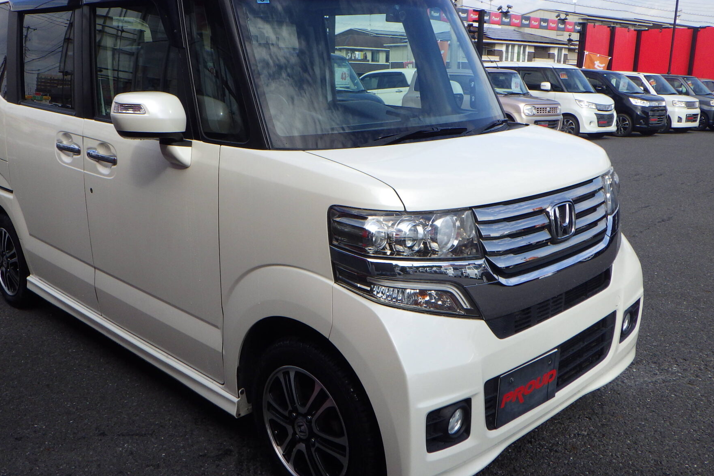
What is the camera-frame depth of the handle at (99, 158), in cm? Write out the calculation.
Opposite edges: (86, 152), (117, 162)
True span parallel to the image plane ≈ 13.4 cm
Span in the image = √((117 − 86)² + (162 − 152)²) = 33 px
Focal length ≈ 680 px
Distance = focal length × true span / span in the image = 680 × 13.4 / 33 = 276.1 cm
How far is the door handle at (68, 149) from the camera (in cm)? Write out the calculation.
Opposite edges: (55, 145), (81, 151)
True span parallel to the image plane ≈ 11.2 cm
Span in the image = √((81 − 55)² + (151 − 145)²) = 27 px
Distance = focal length × true span / span in the image = 680 × 11.2 / 27 = 282.1 cm
